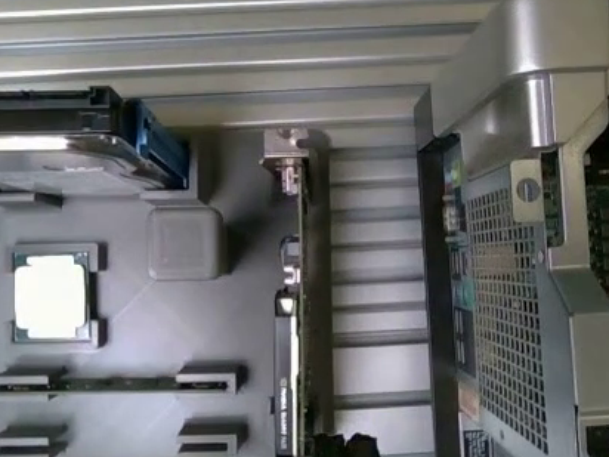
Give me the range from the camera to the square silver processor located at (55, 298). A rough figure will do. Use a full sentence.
The depth of the square silver processor located at (55, 298) is 35 centimeters.

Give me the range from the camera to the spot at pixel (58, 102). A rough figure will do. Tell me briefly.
The depth of the spot at pixel (58, 102) is 22 centimeters.

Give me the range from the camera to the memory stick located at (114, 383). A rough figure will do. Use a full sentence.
The depth of the memory stick located at (114, 383) is 35 centimeters.

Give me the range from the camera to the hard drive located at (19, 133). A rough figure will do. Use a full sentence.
The depth of the hard drive located at (19, 133) is 22 centimeters.

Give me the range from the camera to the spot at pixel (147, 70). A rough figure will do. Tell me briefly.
The depth of the spot at pixel (147, 70) is 38 centimeters.

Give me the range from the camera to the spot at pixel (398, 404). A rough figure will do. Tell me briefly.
The depth of the spot at pixel (398, 404) is 37 centimeters.

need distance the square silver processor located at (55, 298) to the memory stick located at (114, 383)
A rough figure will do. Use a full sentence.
The estimated distance from the memory stick located at (114, 383) to the square silver processor located at (55, 298) is 6 centimeters.

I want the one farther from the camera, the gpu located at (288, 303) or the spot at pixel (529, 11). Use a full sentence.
In this photo, of the gpu located at (288, 303) and the spot at pixel (529, 11), the more distant one is the gpu located at (288, 303).

